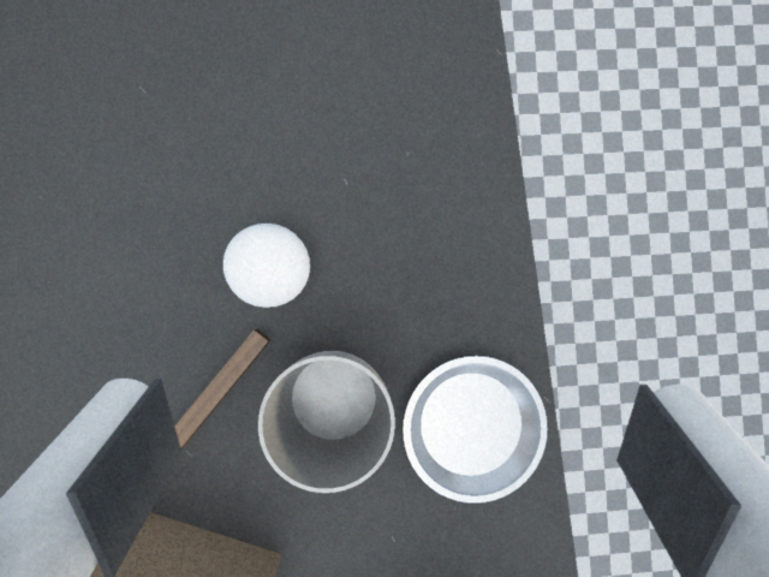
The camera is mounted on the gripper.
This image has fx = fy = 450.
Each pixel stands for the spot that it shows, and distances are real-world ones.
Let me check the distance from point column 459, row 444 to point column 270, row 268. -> About 14 centimetres
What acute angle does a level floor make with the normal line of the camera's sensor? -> About 87 degrees
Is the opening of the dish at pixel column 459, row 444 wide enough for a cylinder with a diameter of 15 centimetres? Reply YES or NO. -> NO
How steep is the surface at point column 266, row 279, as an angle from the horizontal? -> About 24 degrees
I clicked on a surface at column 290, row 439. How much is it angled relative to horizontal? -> About 83 degrees
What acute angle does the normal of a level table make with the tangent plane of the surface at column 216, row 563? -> About 0 degrees
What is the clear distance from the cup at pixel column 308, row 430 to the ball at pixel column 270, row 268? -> About 3 centimetres
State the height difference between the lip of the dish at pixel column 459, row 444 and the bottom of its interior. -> About 1 centimetre
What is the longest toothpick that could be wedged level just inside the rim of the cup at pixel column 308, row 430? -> About 6 centimetres
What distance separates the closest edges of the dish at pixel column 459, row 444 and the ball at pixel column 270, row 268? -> About 8 centimetres
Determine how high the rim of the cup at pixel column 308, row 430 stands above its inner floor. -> About 5 centimetres
